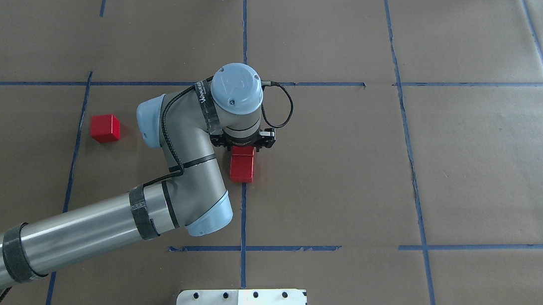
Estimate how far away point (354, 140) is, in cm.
84.9
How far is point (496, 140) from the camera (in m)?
0.848
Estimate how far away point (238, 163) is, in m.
0.770
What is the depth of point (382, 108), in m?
0.879
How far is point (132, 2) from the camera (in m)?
0.981
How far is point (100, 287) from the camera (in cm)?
72.7
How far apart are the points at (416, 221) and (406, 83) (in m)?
0.346
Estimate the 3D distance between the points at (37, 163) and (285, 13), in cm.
73.9
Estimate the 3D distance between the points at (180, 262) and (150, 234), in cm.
27.4
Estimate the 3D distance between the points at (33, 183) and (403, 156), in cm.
86.4
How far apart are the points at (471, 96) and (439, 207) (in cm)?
31.0
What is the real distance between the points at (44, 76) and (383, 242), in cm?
91.9
